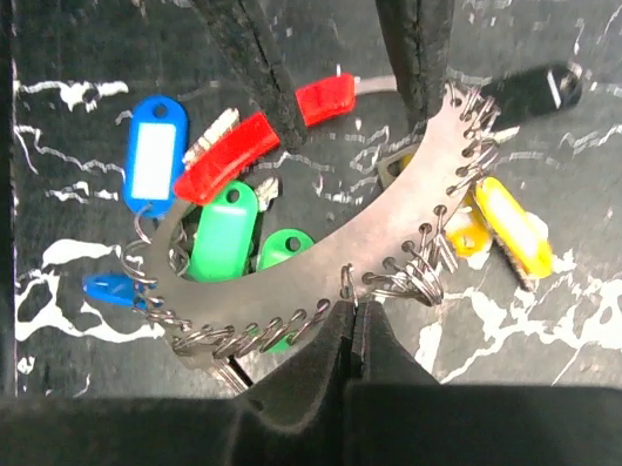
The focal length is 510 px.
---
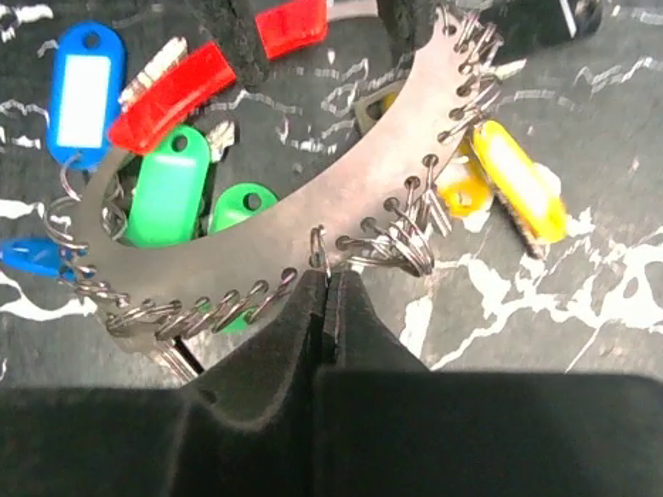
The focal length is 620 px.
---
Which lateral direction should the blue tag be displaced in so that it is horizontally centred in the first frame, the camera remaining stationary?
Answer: right
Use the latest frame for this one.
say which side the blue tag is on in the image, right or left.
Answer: left
